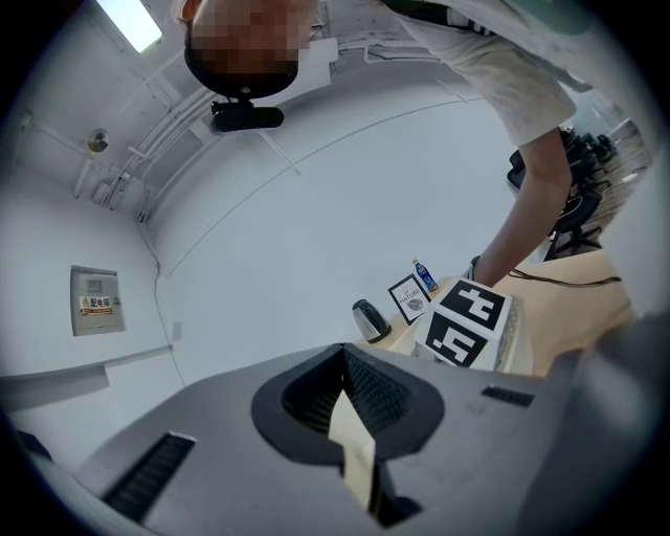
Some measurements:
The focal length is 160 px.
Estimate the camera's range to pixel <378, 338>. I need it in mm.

740 millimeters

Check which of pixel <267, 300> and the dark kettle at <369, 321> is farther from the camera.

pixel <267, 300>

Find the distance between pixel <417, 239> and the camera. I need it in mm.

964 millimeters

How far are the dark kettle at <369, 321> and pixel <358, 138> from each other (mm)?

1385 millimeters

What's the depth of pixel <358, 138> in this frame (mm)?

1095 millimeters

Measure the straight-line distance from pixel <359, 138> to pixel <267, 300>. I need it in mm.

1458 millimeters

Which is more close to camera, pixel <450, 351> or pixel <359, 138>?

pixel <450, 351>

